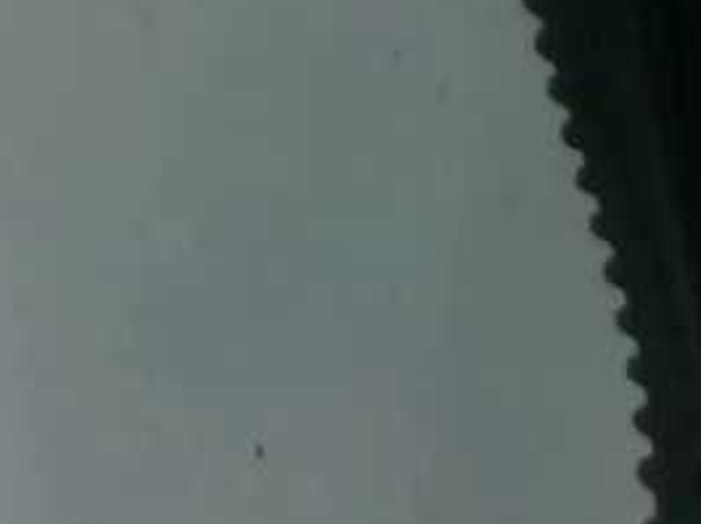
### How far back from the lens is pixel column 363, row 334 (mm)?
258 millimeters

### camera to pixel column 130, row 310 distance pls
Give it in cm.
26 centimeters

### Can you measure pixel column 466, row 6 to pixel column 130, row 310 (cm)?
7 centimeters

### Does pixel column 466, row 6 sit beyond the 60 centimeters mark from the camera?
No

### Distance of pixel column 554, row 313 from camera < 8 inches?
No

